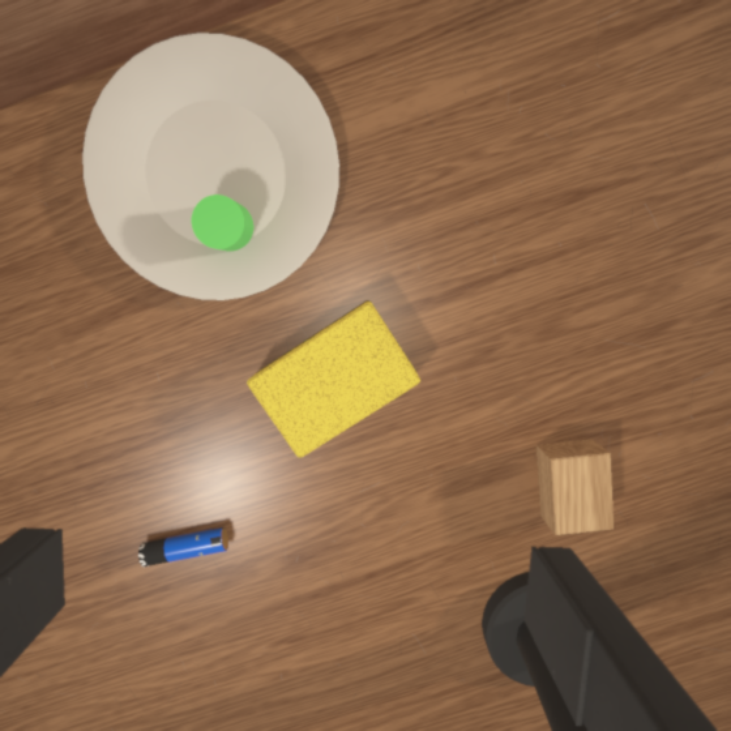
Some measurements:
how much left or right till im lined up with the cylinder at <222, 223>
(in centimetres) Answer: 7.4 cm to the left
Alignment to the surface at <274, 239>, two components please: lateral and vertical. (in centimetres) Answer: 4.4 cm to the left; 9.5 cm up
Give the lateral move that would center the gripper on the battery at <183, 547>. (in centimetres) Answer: 11.8 cm to the left
